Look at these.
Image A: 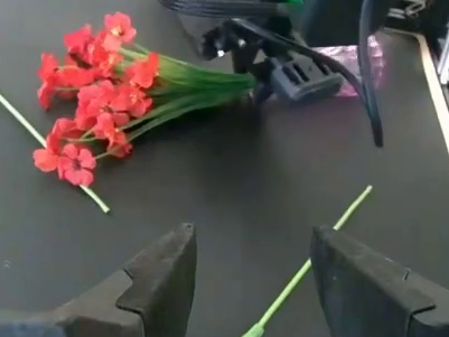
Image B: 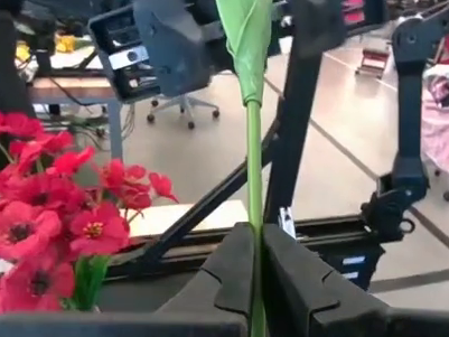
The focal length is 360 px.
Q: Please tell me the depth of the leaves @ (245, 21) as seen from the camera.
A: approximately 4.7 inches
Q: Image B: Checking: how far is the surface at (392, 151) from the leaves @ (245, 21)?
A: approximately 129.4 inches
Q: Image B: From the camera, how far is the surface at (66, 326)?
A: approximately 1.3 inches
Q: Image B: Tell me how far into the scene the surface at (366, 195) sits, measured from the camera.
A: approximately 97.7 inches
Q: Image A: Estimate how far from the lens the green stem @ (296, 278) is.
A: approximately 11.6 inches
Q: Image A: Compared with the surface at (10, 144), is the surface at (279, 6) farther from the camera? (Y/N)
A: N
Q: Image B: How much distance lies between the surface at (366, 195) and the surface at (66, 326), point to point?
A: approximately 104.2 inches
